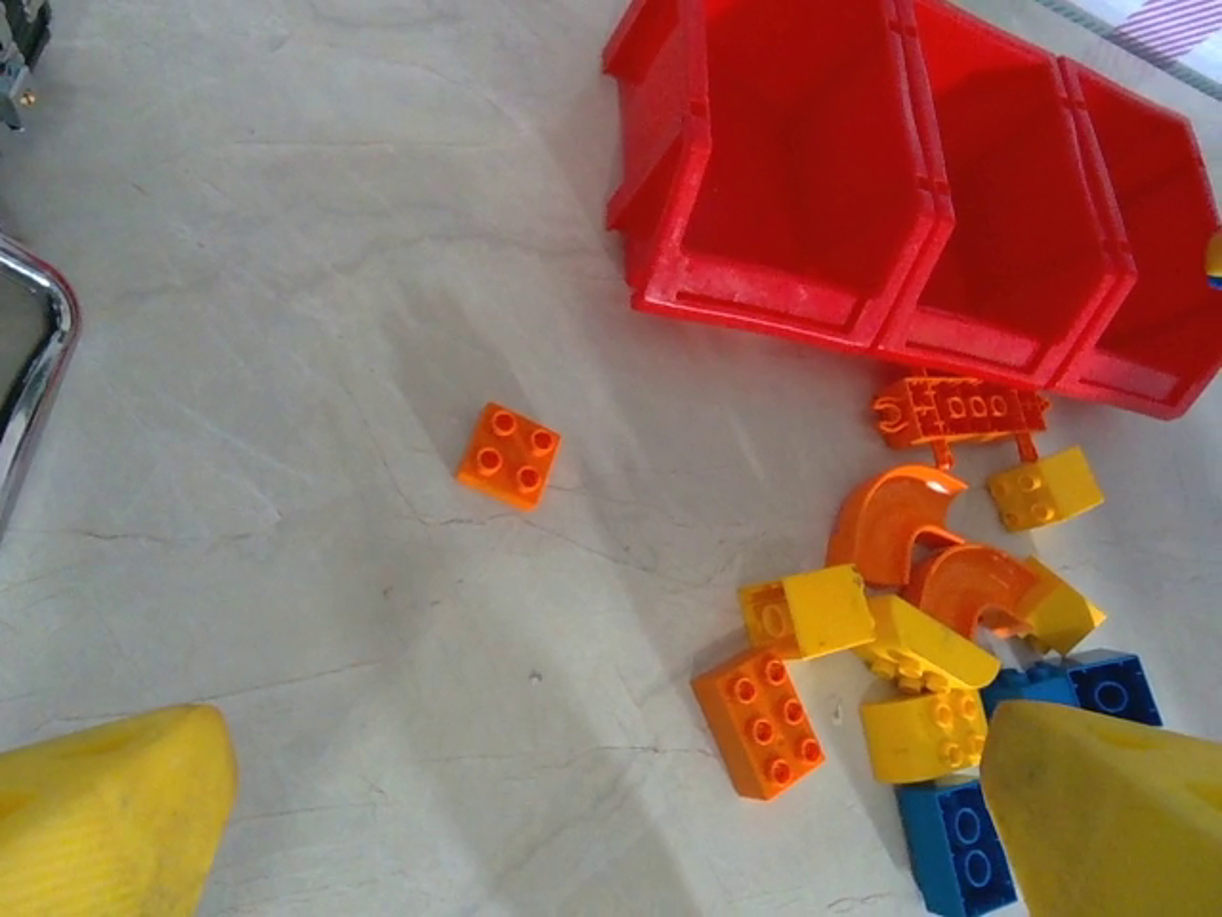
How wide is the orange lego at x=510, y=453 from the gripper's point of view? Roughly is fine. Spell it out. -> three centimetres
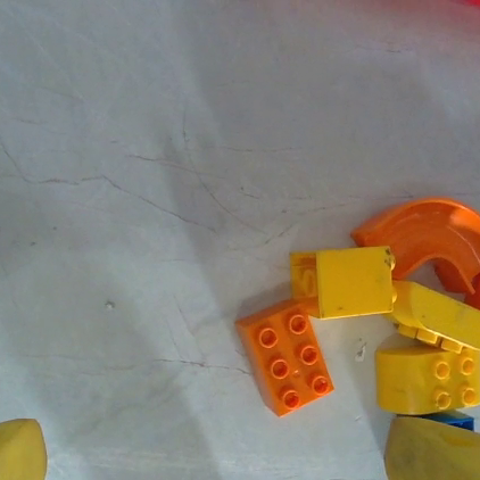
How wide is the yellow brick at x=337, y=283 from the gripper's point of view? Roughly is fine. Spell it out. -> three centimetres
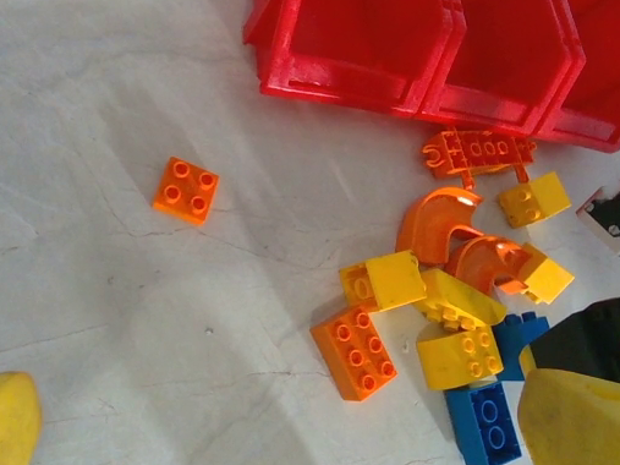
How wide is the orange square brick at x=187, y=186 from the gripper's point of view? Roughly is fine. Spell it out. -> three centimetres
